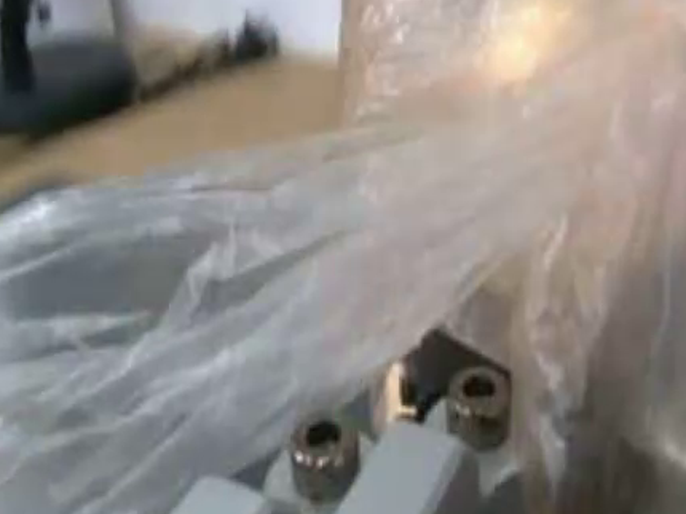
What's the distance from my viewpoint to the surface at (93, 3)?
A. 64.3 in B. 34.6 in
B
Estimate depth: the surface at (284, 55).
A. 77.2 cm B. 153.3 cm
A
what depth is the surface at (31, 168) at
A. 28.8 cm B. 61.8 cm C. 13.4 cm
B
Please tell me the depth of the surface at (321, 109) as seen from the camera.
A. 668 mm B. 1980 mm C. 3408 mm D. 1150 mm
A
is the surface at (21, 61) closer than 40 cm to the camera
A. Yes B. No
B
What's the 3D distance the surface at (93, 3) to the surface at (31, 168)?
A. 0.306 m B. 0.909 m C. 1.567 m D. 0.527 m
A
